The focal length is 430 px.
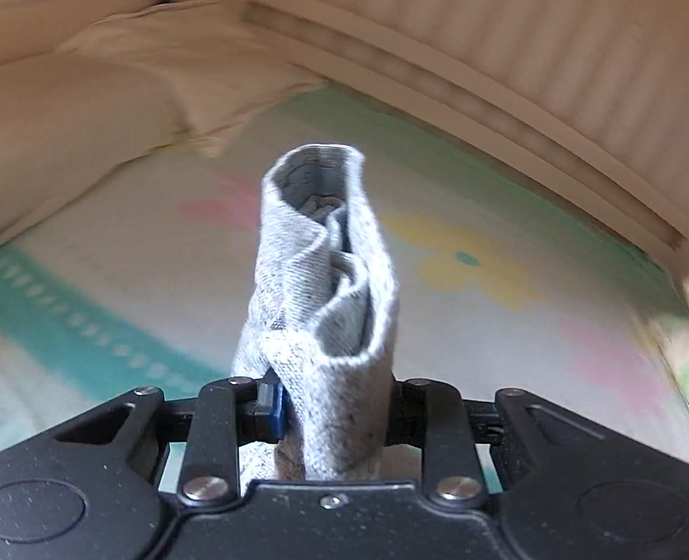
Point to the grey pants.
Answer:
(327, 289)

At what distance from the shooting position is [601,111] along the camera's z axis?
1.14 metres

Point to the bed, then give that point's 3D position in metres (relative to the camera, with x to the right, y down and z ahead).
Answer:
(503, 347), at (0.227, 0.097, 0.578)

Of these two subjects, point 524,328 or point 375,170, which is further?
point 375,170

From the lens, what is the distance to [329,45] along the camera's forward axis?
48.05 inches

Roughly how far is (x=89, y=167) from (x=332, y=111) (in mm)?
750

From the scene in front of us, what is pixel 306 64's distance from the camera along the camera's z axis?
1232 mm

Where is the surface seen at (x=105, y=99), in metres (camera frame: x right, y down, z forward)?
(-0.322, -0.241, 0.473)

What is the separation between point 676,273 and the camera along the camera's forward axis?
1.26 meters

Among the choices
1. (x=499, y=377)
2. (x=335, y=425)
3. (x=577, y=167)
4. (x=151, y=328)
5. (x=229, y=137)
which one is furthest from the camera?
(x=577, y=167)

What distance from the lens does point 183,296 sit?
406mm

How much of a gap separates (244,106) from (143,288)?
1.813ft

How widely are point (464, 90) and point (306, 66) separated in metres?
0.51

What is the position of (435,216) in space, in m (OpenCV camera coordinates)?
(0.178, -0.123, 0.821)

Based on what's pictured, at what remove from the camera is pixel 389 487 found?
6.4 centimetres

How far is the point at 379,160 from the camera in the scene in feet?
3.04

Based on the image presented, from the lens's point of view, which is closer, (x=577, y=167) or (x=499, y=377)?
(x=499, y=377)

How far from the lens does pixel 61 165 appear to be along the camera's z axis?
406mm

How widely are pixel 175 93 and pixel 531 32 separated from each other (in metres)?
1.06
